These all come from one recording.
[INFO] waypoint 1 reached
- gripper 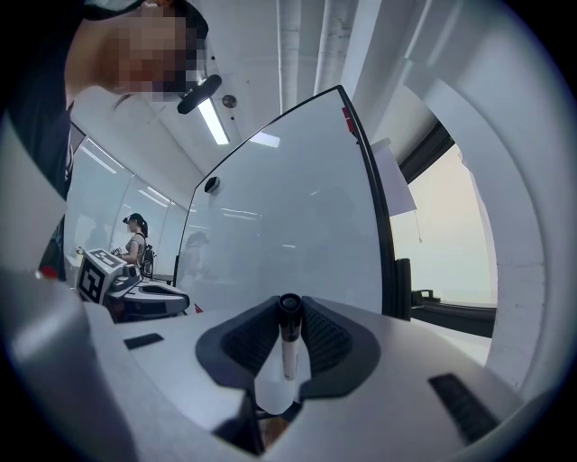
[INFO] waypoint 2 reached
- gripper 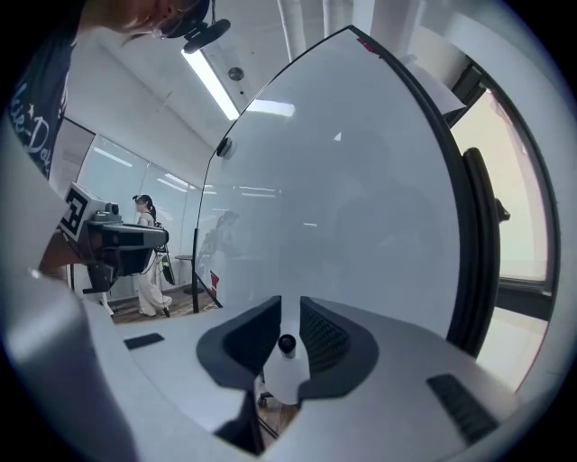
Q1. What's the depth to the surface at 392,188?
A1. 12.5 centimetres

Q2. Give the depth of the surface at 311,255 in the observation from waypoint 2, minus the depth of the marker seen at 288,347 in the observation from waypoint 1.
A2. 9.3 centimetres

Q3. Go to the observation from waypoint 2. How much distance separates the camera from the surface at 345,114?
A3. 16.8 centimetres

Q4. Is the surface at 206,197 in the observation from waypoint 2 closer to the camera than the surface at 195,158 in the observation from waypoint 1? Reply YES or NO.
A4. YES

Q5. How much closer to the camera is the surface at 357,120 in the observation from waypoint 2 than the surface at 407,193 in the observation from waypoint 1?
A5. 3.1 centimetres

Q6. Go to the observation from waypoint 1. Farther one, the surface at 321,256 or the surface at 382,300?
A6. the surface at 321,256

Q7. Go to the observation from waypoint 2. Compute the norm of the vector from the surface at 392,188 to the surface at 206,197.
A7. 97.1 centimetres

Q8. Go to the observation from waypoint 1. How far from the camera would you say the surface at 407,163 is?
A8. 63.9 centimetres

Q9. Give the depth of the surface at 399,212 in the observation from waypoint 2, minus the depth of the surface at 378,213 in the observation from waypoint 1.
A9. -7.8 centimetres

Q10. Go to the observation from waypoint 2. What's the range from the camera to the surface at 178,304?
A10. 191.7 centimetres

